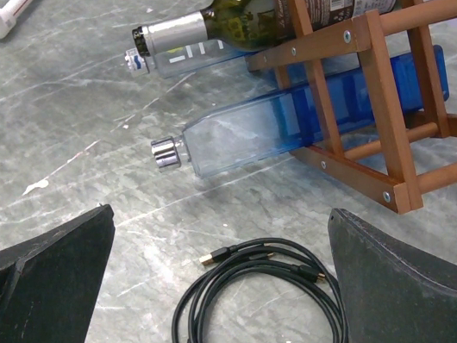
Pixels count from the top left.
Q1. Would the fingers be to the right of the green bottle @ (246, 18) in this picture? Return a boolean.
A1. False

Q2. Would the gripper's fingertips stop short of the green bottle @ (246, 18) on a forward move of 400 mm? Return a boolean.
A2. False

